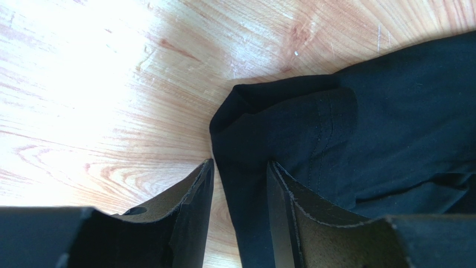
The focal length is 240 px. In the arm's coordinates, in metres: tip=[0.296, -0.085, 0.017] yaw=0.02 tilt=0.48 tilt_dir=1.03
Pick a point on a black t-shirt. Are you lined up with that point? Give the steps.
Black t-shirt: pixel (357, 140)
Spot straight below the gripper: (239, 165)
Error right in the picture ≈ 0.088 m
Error up in the picture ≈ 0.005 m
Picture right, in the arm's axes = (cos(yaw), sin(yaw)) = (cos(0.02), sin(0.02)) = (1.000, 0.020)
Picture up, in the arm's axes = (-sin(yaw), cos(yaw)) = (-0.020, 1.000)
Move = error right · picture right + error up · picture up = 0.088 · (1.000, 0.020) + 0.005 · (-0.020, 1.000) = (0.088, 0.007) m
Goal = tip + move = (0.296, -0.085) + (0.088, 0.007) = (0.384, -0.078) m
Length of the move = √(0.088² + 0.007²) = 0.088 m
Lined up (within 0.02 m)? 0.088 ≥ 0.02, so no
